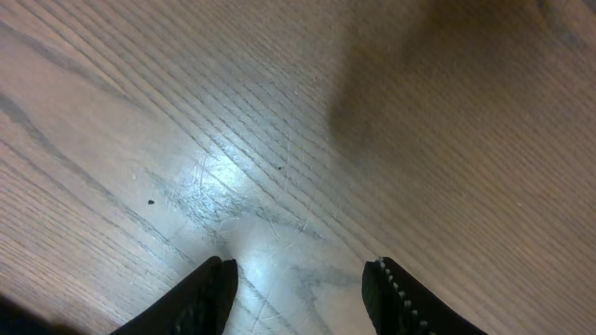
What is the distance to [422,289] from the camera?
72mm

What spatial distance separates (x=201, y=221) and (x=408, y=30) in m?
0.179

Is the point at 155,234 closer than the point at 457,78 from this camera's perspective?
No

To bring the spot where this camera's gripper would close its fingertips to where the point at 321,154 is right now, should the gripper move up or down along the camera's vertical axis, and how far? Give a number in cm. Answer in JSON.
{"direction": "up", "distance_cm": 4.2}

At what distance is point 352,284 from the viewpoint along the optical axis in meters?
0.218

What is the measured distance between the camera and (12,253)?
225mm

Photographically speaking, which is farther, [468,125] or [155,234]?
[155,234]

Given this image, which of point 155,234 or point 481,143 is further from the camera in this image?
point 155,234

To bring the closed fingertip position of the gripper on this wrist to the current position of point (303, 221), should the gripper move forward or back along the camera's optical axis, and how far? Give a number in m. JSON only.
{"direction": "forward", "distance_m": 0.112}

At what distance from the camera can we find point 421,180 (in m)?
0.195

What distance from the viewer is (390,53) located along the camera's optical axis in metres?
0.176

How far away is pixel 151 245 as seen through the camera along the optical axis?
0.713 feet

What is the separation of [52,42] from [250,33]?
0.403 feet

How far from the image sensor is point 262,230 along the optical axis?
0.210 meters

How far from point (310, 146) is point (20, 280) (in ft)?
0.808

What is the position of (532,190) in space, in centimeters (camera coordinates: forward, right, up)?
(19.3, 14.9, -1.4)

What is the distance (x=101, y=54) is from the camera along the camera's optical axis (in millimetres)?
184

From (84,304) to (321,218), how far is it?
0.200 meters

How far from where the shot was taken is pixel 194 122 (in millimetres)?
192

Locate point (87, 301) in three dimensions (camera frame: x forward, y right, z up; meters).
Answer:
(0.233, -0.166, -0.104)

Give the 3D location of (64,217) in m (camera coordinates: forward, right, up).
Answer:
(0.215, -0.169, -0.035)

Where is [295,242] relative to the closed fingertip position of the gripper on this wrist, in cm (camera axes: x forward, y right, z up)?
(11.6, -0.2, -1.8)

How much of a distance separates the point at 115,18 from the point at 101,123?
65mm

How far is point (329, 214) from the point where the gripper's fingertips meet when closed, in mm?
111

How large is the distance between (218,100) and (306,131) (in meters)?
0.058
